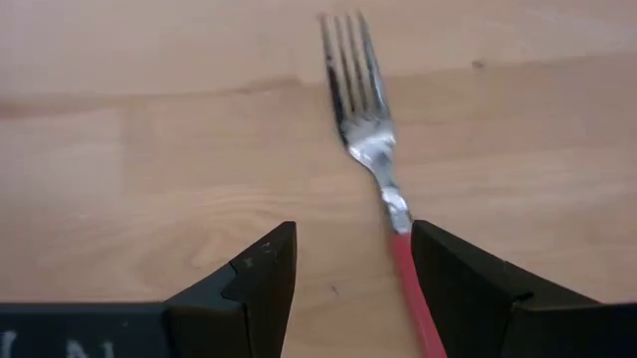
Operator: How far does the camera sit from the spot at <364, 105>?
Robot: 163 mm
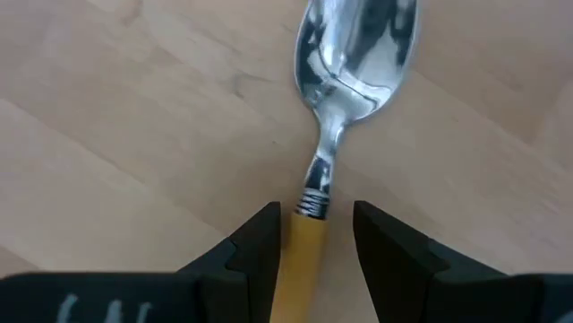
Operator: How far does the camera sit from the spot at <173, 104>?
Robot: 98 mm
